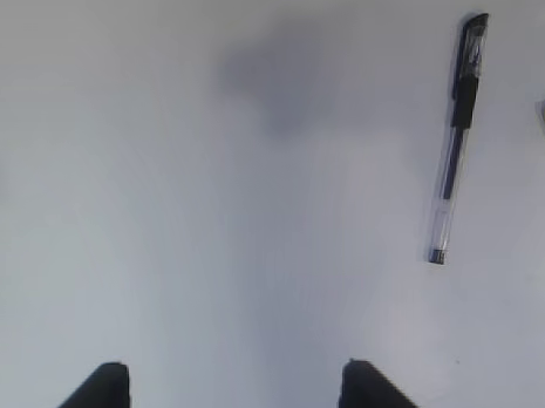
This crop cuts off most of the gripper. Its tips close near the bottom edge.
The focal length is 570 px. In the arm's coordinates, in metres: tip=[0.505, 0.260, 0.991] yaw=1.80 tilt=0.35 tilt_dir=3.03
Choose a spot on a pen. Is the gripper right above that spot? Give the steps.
Pen: pixel (474, 31)
Going straight down, the gripper lands at: (185, 291)
Gap right in the picture ≈ 0.170 m
Gap up in the picture ≈ 0.155 m
Picture right, in the arm's axes = (cos(yaw), sin(yaw)) = (cos(1.80), sin(1.80)) = (-0.227, 0.974)
Picture up, in the arm's axes = (-sin(yaw), cos(yaw)) = (-0.974, -0.227)
Move = gap right · picture right + gap up · picture up = 0.170 · (-0.227, 0.974) + 0.155 · (-0.974, -0.227) = (-0.190, 0.130) m
Goal = tip + move = (0.505, 0.260) + (-0.190, 0.130) = (0.315, 0.390) m
Length of the move = √((-0.190)² + 0.130²) = 0.230 m
Lined up (within 0.02 m)? 0.230 ≥ 0.02, so no
